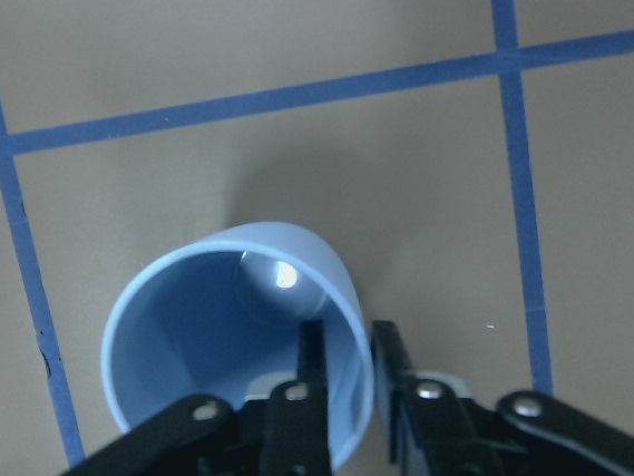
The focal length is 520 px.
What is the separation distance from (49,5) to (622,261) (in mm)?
289

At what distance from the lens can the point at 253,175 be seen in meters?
0.242

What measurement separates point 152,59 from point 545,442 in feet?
0.708

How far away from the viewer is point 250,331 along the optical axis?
238 millimetres

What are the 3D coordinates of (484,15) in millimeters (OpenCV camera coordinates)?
(73, -98, 227)

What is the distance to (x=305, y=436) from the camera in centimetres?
9.5

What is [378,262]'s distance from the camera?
24.9 cm

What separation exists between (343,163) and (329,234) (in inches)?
1.34

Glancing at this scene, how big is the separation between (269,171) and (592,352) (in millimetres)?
179

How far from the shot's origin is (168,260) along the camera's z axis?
0.149 m

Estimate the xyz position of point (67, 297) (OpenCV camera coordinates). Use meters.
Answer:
(-0.123, 0.029, 0.256)

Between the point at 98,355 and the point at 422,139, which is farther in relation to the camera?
the point at 98,355

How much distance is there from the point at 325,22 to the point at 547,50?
0.324 ft

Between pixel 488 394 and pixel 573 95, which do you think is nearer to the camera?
pixel 573 95

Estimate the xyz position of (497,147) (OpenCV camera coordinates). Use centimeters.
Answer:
(8.2, -4.1, 23.8)

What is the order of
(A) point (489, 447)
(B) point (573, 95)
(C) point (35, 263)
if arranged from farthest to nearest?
(C) point (35, 263) > (B) point (573, 95) > (A) point (489, 447)

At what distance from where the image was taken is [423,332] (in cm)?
25.5

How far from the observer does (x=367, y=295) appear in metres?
0.252

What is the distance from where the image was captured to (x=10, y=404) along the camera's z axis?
0.268 meters

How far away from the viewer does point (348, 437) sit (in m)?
0.153

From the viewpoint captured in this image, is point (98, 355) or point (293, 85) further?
point (98, 355)

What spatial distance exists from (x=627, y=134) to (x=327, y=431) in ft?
0.689

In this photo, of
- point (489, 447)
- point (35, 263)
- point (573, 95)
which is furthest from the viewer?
point (35, 263)
